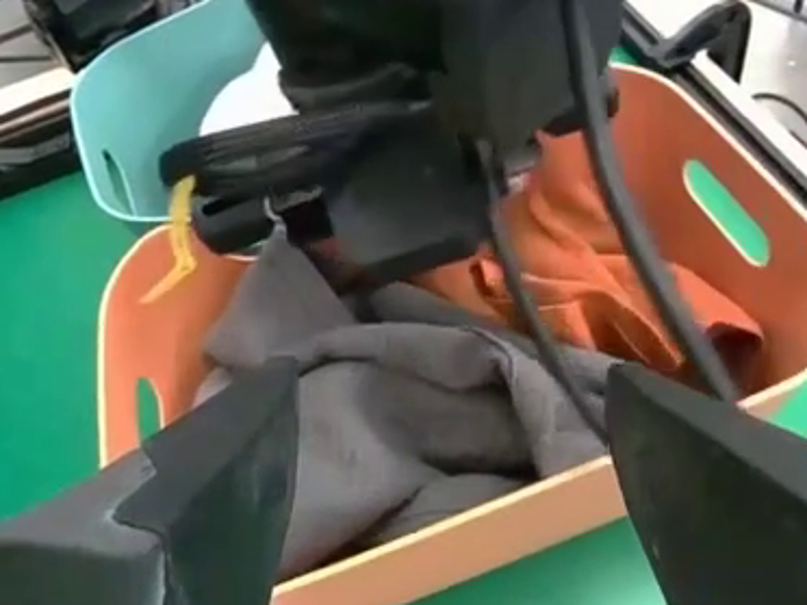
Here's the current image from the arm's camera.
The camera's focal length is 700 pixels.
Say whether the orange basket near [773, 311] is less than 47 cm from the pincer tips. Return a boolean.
true
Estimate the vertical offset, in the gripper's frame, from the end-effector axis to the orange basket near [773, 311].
6.5 cm down
